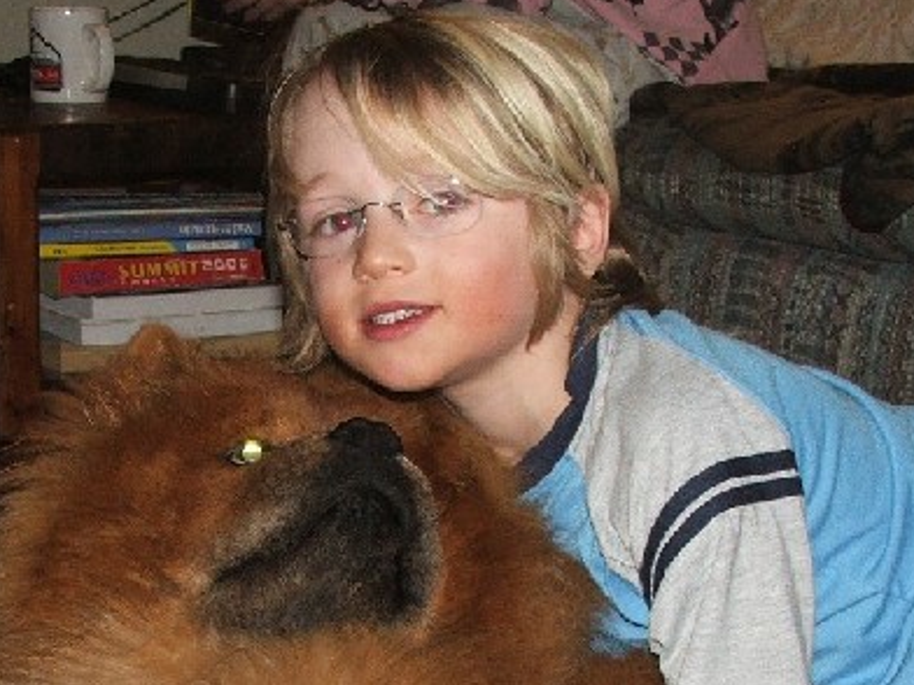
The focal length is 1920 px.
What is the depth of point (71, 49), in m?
3.65
